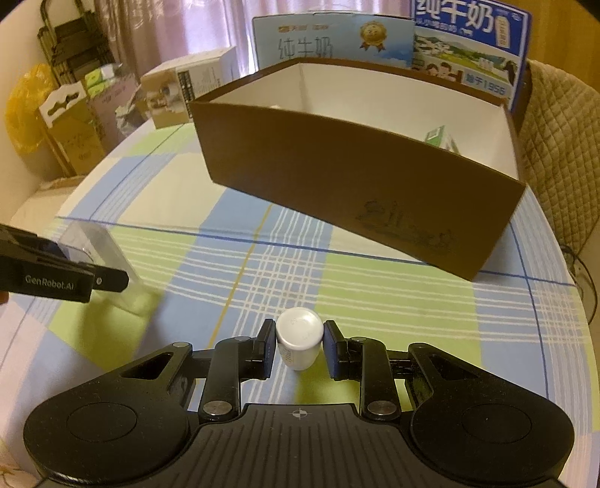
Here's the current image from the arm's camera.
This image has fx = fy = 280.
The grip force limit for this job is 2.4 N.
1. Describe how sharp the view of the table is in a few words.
Mostly sharp and clear
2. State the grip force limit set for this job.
2.4 N
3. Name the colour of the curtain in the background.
Pale purple
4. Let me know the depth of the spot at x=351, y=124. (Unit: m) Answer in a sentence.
In this image, the depth of the spot at x=351, y=124 is roughly 0.196 m.
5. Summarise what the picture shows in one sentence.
A black gripper holds a small white object over a table with a checked cloth, with an open cardboard box behind it and part of another gripper at the left.
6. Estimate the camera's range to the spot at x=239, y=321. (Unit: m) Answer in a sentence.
The camera sees the spot at x=239, y=321 at a depth of 0.234 m.
